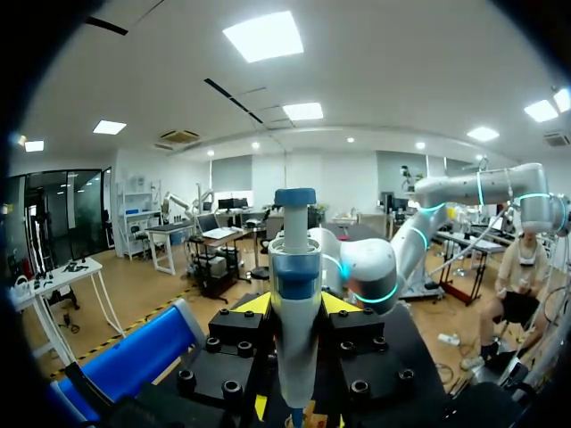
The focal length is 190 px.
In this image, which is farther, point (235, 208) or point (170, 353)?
point (235, 208)

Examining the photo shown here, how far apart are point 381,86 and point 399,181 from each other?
360.3 centimetres

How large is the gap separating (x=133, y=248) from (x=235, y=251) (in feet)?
9.230

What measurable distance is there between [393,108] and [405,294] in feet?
8.927

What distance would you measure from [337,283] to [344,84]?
2.487 meters

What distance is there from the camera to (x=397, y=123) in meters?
2.897

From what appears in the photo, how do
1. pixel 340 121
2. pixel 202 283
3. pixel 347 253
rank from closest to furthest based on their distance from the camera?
pixel 347 253 → pixel 202 283 → pixel 340 121

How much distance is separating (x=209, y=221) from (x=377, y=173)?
14.956 feet

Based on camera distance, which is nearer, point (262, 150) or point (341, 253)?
point (341, 253)

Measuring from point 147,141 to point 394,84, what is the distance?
15.585ft

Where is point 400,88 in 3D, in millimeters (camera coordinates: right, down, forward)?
(1370, -1746, 1710)

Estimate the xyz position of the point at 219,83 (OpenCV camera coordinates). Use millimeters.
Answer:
(-912, -1712, 1721)

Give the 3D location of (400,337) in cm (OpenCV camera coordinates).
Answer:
(33.8, 36.7, 45.6)

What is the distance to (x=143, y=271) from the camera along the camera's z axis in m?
2.504

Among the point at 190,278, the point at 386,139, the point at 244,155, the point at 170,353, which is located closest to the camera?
the point at 170,353

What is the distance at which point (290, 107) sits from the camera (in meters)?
2.533

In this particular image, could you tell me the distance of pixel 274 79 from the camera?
181.1 cm

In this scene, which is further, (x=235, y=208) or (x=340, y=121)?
(x=235, y=208)

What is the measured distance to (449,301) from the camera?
1.568 m

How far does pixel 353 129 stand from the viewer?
332.0cm

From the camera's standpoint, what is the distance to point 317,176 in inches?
202.84

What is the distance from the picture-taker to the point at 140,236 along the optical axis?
3.041 metres

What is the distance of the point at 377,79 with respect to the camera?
163.6 centimetres
